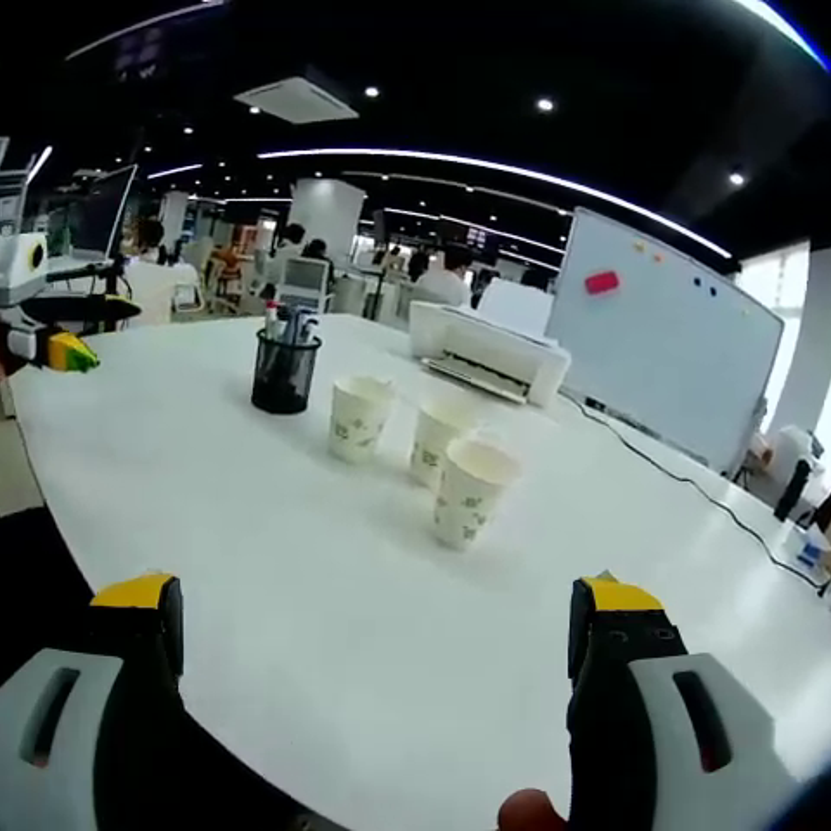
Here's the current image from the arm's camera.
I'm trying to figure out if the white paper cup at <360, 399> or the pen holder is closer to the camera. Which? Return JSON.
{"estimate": "white paper cup"}

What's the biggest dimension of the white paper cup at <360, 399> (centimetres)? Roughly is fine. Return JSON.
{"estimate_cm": 10}

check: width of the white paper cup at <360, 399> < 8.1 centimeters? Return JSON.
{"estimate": true}

